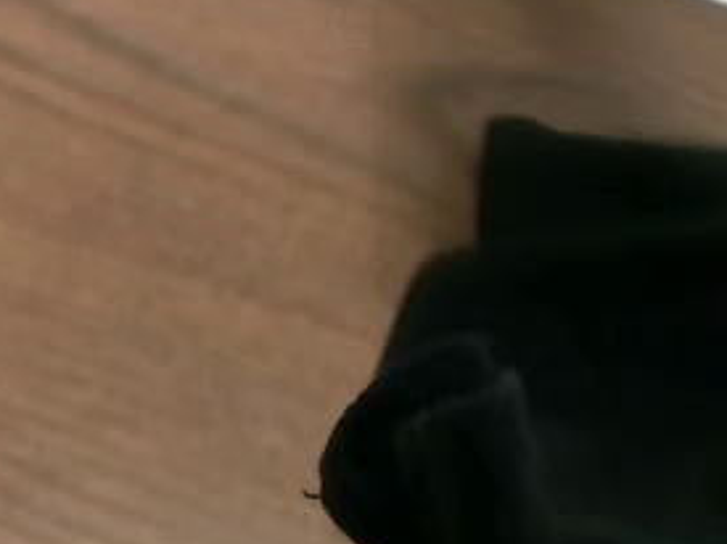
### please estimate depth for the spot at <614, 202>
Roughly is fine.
Roughly 14 inches.

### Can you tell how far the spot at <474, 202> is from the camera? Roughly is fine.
Roughly 15 inches.

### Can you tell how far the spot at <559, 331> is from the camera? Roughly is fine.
Roughly 14 inches.

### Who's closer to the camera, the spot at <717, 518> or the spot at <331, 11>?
The spot at <717, 518>.

